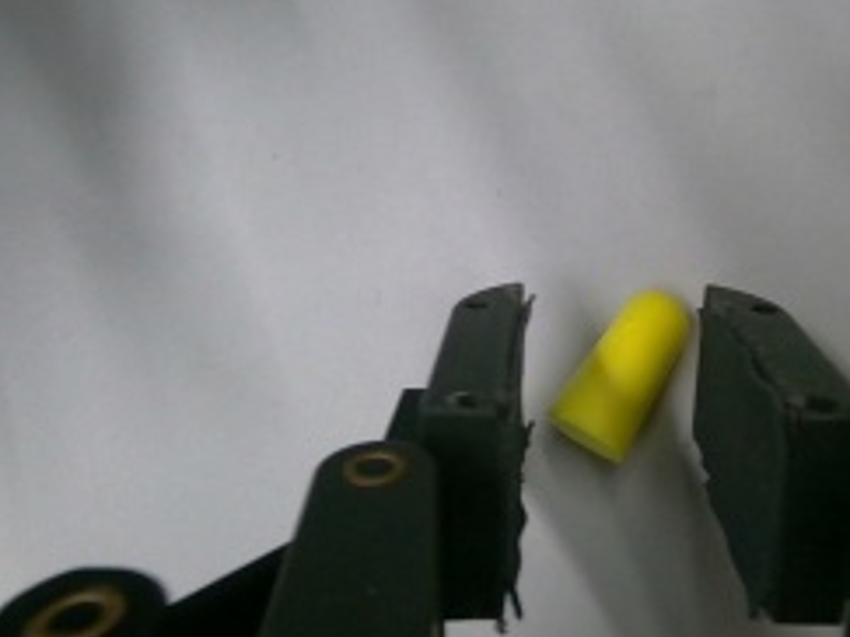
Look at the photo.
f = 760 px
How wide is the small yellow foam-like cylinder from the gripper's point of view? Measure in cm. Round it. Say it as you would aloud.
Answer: one centimetre
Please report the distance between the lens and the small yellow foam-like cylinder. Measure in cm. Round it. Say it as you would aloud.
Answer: ten centimetres
